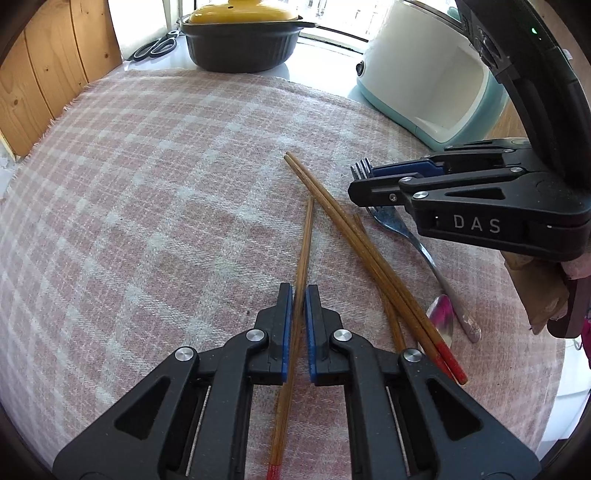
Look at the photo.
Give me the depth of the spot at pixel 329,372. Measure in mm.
65
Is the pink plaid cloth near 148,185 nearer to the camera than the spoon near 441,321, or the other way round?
spoon
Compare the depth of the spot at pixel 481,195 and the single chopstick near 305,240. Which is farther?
single chopstick near 305,240
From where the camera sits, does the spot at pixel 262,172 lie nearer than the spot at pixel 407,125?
yes
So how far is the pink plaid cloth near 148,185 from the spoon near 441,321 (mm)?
233
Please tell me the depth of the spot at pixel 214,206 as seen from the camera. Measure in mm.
145
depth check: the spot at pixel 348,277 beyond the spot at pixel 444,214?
yes
